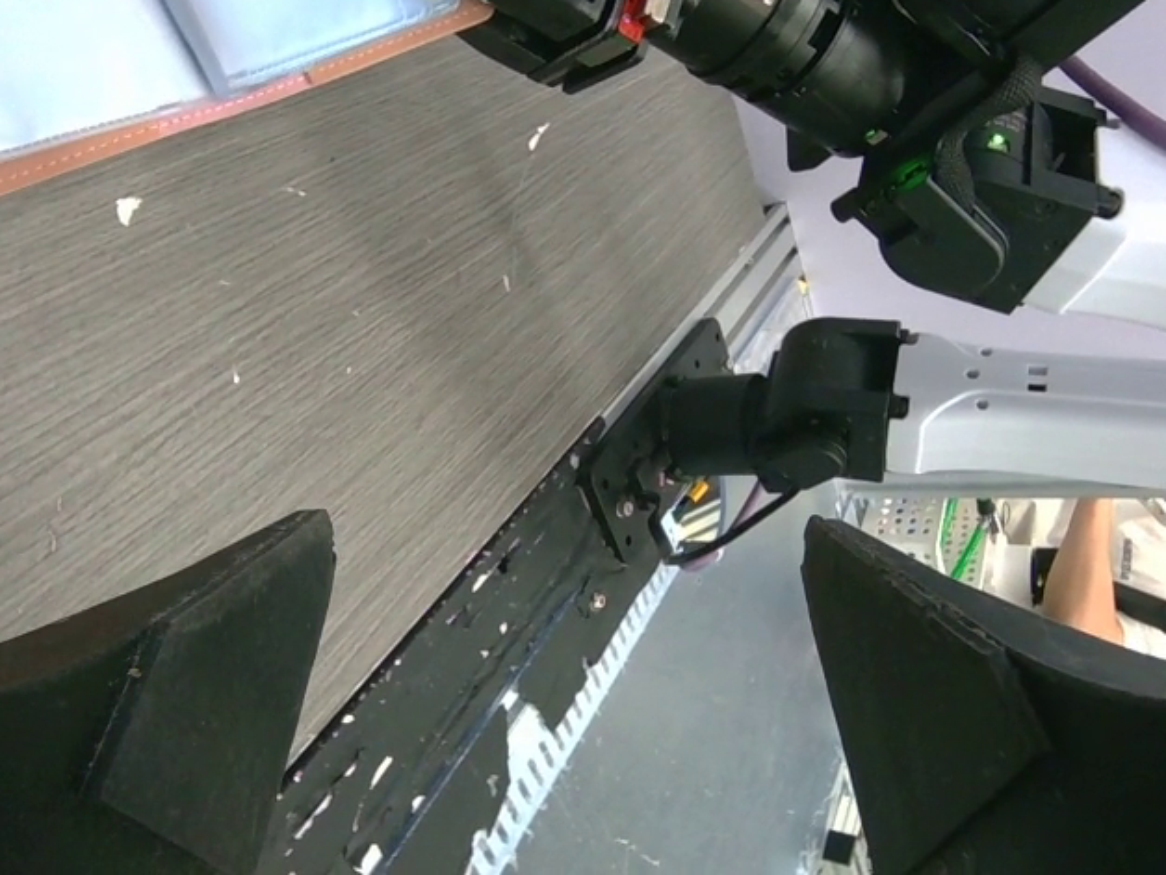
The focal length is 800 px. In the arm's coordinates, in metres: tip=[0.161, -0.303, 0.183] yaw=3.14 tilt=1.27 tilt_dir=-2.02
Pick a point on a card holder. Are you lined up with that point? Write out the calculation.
Card holder: at (25, 67)
Where the gripper would land, going straight down: (123, 542)
Error right in the picture ≈ -0.062 m
Error up in the picture ≈ 0.100 m
Picture right, in the arm's axes = (cos(yaw), sin(yaw)) = (cos(3.14), sin(3.14)) = (-1.000, 0.002)
Picture up, in the arm's axes = (-sin(yaw), cos(yaw)) = (-0.002, -1.000)
Move = error right × picture right + error up × picture up = -0.062 × (-1.000, 0.002) + 0.100 × (-0.002, -1.000) = (0.062, -0.100) m
Goal = tip + move = (0.161, -0.303) + (0.062, -0.100) = (0.223, -0.403) m
Distance to move = √(0.062² + (-0.100)²) = 0.118 m
Lined up (within 0.02 m)? 0.118 ≥ 0.02, so no
